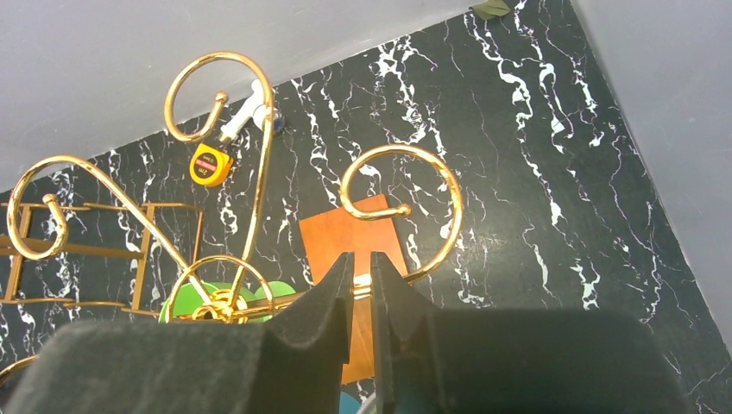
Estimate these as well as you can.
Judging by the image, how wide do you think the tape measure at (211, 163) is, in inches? roughly 2.3 in
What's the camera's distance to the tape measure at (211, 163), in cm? I'd say 54.9 cm.
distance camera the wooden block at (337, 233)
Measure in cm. 48.9 cm, roughly.
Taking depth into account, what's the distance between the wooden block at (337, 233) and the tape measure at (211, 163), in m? Just about 0.221 m.
